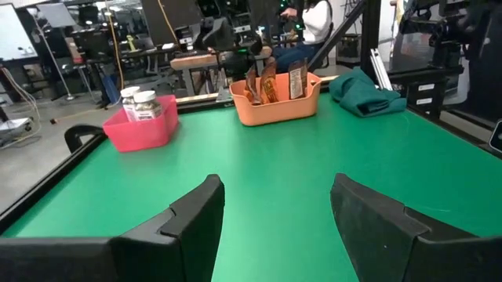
Moving the brown sachet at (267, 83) over to the pink bin at (140, 135) requires a horizontal shift in the frame to the left.
Left/right direction to push the brown sachet to the jar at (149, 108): left.
The way the pink bin at (140, 135) must go, vertically in the frame, to land at the brown sachet is up.
